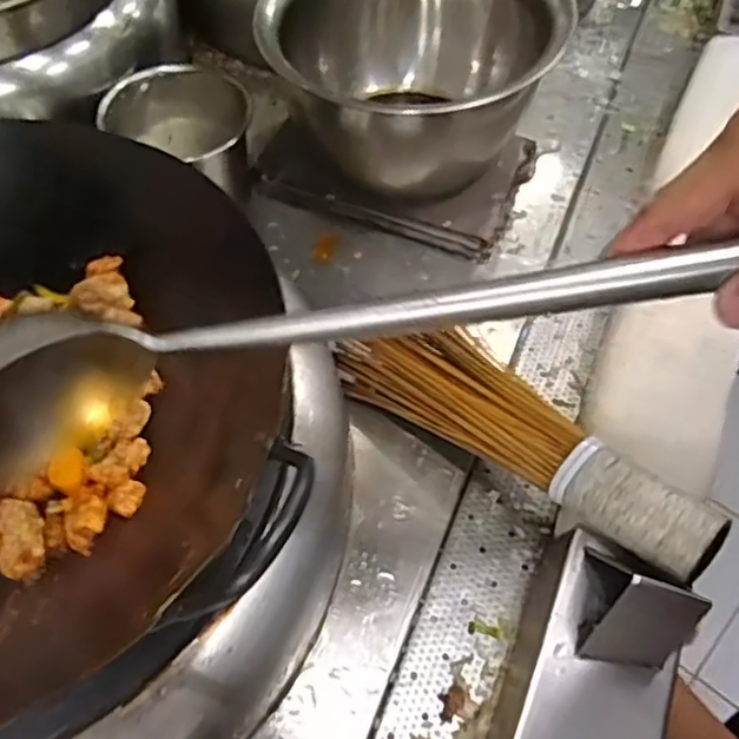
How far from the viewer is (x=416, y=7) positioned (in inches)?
29.05

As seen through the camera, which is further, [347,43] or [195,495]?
[347,43]

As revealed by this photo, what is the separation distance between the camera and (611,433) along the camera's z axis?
1.917ft

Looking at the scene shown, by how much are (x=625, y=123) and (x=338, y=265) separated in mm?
349

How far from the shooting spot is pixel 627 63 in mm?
856

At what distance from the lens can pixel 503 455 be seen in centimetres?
53.8

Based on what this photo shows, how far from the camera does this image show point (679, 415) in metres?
0.561

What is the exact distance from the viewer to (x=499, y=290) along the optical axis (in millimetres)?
338

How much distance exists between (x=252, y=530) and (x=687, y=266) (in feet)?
0.872

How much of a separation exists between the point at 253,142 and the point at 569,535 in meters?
0.508

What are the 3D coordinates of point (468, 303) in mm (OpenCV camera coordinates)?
(43, -29, 340)

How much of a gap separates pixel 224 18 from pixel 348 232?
322mm

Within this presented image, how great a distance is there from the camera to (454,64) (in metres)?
0.755

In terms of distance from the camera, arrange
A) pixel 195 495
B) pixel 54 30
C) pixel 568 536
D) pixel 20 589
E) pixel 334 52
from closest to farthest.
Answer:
pixel 20 589 → pixel 195 495 → pixel 568 536 → pixel 54 30 → pixel 334 52

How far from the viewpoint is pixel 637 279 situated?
1.073ft

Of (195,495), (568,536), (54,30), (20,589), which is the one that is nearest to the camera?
(20,589)

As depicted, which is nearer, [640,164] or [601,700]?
[601,700]

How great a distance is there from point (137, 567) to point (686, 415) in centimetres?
39.6

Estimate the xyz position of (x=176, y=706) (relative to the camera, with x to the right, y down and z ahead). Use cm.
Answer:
(-10.9, 19.1, 40.6)

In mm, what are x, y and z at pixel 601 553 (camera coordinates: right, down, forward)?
(151, 122, 506)

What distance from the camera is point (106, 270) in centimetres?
53.4

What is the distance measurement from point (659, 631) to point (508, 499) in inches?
5.92

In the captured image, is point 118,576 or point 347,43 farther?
point 347,43
